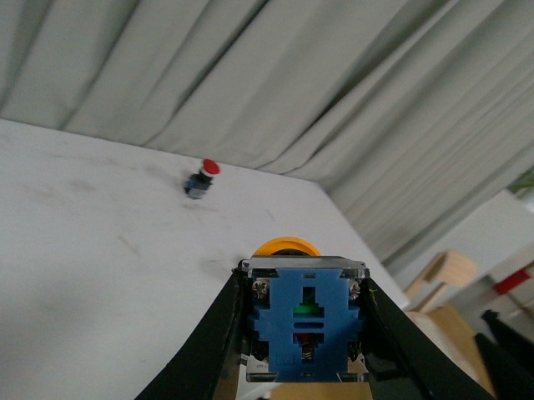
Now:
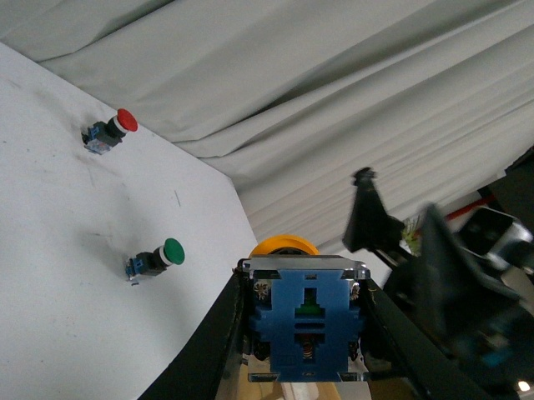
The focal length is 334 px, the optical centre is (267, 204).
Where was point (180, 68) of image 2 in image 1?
[240, 109]
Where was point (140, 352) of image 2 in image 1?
hidden
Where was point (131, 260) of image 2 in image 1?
hidden
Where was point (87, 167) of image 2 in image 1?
[193, 212]
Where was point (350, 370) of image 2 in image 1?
on the gripper
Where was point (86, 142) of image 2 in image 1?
[188, 192]
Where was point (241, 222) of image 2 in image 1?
[337, 220]
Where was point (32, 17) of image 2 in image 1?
[131, 118]
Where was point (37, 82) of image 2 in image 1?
[145, 160]
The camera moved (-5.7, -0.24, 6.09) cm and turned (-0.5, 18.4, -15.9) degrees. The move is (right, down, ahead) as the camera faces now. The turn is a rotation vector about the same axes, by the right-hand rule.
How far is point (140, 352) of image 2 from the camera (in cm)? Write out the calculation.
Same point in image 1: hidden, so can't triangulate
Depth by eye ≈ 39.6 cm
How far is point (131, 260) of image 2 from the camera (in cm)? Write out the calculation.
Same point in image 1: hidden, so can't triangulate
Depth by eye ≈ 43.5 cm
